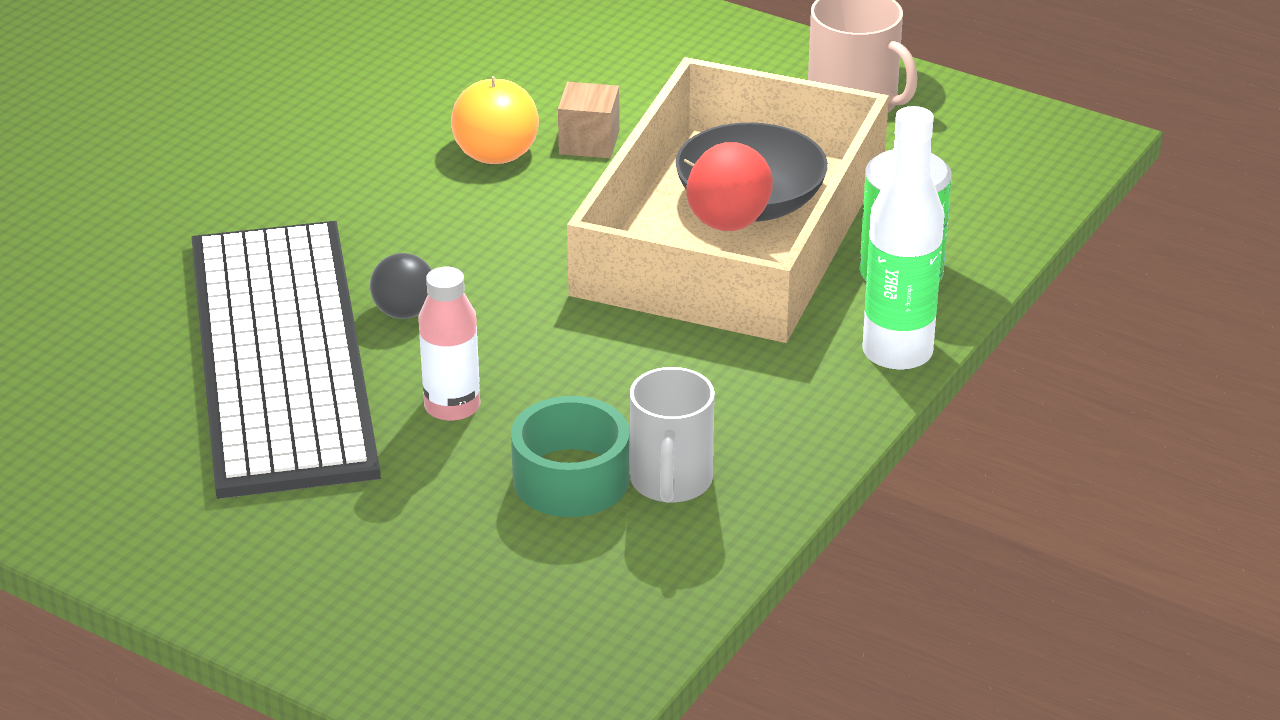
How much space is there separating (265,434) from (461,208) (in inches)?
14.89

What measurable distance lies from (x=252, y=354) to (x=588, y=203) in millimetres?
318

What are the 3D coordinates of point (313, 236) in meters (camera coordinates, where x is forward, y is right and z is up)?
(2.320, -0.291, 0.110)

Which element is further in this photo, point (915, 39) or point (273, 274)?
point (915, 39)

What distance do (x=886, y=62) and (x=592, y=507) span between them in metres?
0.65

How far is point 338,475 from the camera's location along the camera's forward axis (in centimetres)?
206.0

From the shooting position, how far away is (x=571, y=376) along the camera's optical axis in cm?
218.0

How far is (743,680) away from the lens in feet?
10.42

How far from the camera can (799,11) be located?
449.2 centimetres

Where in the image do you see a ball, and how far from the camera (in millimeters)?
(400, 285), 2208 millimeters

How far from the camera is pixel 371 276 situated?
2.23m

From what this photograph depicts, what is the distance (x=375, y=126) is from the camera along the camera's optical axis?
2.50 meters

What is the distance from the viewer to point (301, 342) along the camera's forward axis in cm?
219.6

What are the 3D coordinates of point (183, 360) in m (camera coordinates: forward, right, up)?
(2.199, -0.386, 0.000)

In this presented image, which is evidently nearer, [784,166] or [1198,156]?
[784,166]

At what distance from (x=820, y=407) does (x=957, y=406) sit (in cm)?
149.2

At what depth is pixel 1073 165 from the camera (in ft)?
8.00

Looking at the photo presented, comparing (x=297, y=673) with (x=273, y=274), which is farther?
(x=273, y=274)

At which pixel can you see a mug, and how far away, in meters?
[671, 434], 2.000 meters
